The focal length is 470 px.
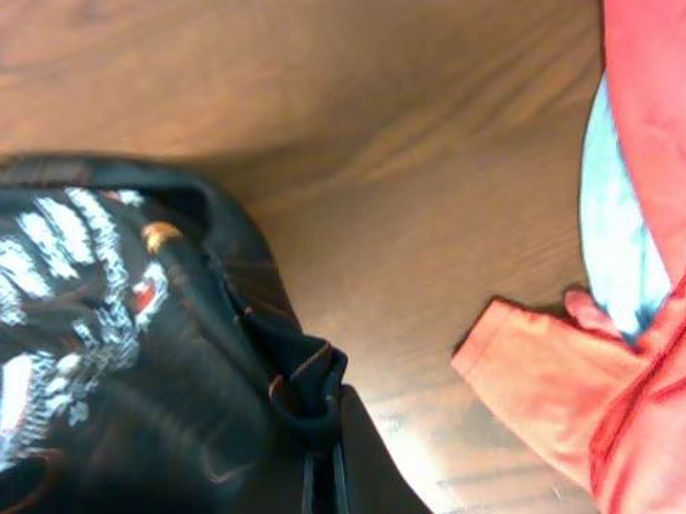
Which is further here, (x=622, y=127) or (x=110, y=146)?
(x=110, y=146)

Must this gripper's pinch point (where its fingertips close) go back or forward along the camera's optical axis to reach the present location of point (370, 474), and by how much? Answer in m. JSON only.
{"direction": "back", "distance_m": 0.034}

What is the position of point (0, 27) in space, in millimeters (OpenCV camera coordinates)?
(-329, -220, 424)

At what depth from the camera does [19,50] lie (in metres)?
0.419

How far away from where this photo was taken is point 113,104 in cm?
39.9

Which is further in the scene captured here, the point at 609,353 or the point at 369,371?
the point at 369,371

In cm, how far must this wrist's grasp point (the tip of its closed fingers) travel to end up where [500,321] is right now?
26.5

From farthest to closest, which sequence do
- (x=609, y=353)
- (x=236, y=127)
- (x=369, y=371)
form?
(x=236, y=127) → (x=369, y=371) → (x=609, y=353)

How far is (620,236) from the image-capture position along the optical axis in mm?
327

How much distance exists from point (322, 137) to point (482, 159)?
12.4 cm

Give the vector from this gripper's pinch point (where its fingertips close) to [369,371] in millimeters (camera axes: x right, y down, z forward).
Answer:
(24, 52, 254)

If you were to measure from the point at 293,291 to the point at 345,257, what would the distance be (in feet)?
0.159

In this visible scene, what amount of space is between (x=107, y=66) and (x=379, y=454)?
44.7 cm

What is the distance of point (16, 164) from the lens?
1.343 ft

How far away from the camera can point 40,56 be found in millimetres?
415

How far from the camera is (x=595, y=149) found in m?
0.337

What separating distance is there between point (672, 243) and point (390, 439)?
0.234m

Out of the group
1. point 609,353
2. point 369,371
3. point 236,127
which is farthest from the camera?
point 236,127

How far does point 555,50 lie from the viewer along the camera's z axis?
34.9 centimetres

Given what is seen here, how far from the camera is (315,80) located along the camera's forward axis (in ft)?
1.228

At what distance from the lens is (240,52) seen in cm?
38.6

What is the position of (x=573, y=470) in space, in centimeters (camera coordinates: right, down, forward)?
(15.5, 14.4, 31.9)

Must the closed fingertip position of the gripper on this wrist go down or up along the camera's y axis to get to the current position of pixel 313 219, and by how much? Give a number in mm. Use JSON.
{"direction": "up", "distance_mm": 64}

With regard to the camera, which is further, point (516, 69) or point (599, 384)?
point (516, 69)

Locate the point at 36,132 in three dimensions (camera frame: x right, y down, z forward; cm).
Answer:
(-28.2, -11.5, 40.9)

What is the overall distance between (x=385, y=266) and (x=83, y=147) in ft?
0.941

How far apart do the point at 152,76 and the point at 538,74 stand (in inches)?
12.44
